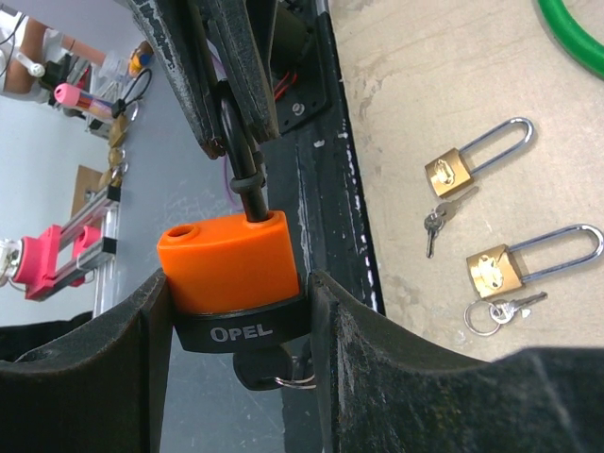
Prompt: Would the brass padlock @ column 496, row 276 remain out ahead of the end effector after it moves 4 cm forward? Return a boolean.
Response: true

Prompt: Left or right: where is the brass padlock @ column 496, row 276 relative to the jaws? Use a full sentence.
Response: The side of the gripper that the brass padlock @ column 496, row 276 is on is the right.

